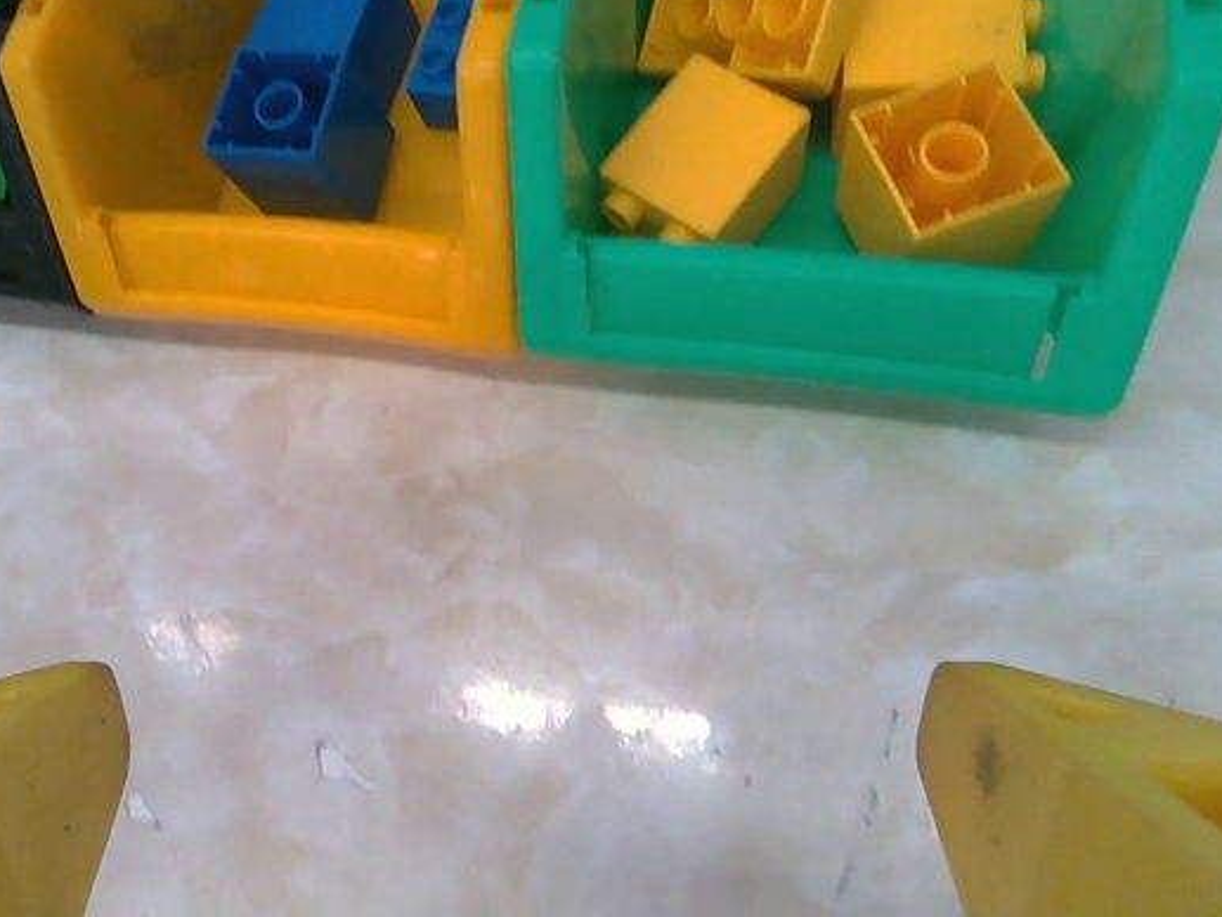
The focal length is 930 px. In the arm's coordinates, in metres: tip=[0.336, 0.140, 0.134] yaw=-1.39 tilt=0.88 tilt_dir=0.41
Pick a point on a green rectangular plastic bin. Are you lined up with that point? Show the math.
Green rectangular plastic bin: at (1045, 332)
Going straight down, the gripper lands at: (666, 731)
Offset right in the image ≈ 0.082 m
Offset up in the image ≈ 0.069 m
Image right, in the arm's axes = (cos(yaw), sin(yaw)) = (cos(-1.39), sin(-1.39)) = (0.180, -0.984)
Image up, in the arm's axes = (-sin(yaw), cos(yaw)) = (0.984, 0.180)
Move = offset right × image right + offset up × image up = 0.082 × (0.180, -0.984) + 0.069 × (0.984, 0.180) = (0.083, -0.068) m
Goal = tip + move = (0.336, 0.140) + (0.083, -0.068) = (0.419, 0.072) m
Distance to move = √(0.083² + (-0.068)²) = 0.107 m
Lined up (within 0.02 m)? 0.107 ≥ 0.02, so no
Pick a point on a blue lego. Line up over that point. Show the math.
Blue lego: at (431, 88)
Going straight down, the gripper lands at: (666, 731)
Offset right in the image ≈ -0.050 m
Offset up in the image ≈ 0.162 m
Image right, in the arm's axes = (cos(yaw), sin(yaw)) = (cos(-1.39), sin(-1.39)) = (0.180, -0.984)
Image up, in the arm's axes = (-sin(yaw), cos(yaw)) = (0.984, 0.180)
Move = offset right × image right + offset up × image up = -0.050 × (0.180, -0.984) + 0.162 × (0.984, 0.180) = (0.150, 0.078) m
Goal = tip + move = (0.336, 0.140) + (0.150, 0.078) = (0.486, 0.218) m
Distance to move = √(0.150² + 0.078²) = 0.169 m
Lined up before the move (within 0.02 m)? 0.169 ≥ 0.02, so no
